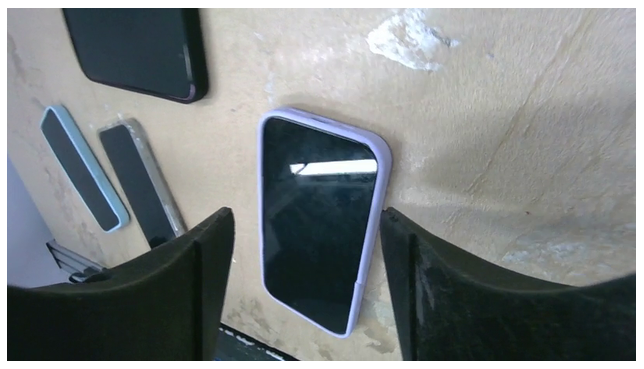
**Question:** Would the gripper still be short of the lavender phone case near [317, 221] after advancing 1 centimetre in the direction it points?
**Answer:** yes

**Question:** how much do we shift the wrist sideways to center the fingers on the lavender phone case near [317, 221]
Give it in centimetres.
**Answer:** right 0.5 centimetres

